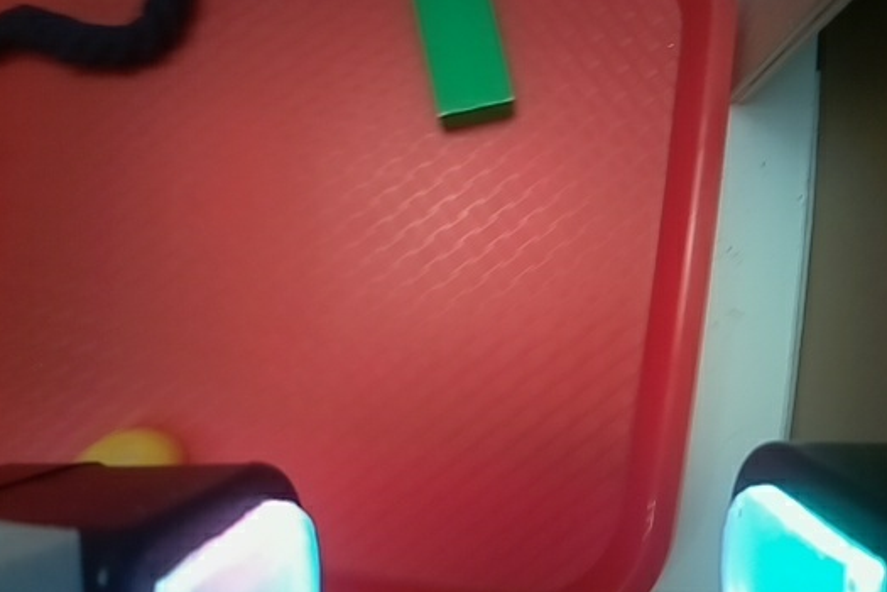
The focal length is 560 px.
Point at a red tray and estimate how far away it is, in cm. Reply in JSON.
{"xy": [681, 306], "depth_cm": 21.2}
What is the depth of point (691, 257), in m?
0.212
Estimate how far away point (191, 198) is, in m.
0.226
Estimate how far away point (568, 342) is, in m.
0.226
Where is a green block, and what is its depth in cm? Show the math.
Position in the image: (462, 39)
Edges: (423, 51), (501, 33)
Span in the image = √((501 − 423)² + (51 − 33)²) = 80 px
Actual span ≈ 3.2 cm
Depth = focal length × actual span ÷ span in the image = 560 × 3.2 ÷ 80 = 22.4 cm
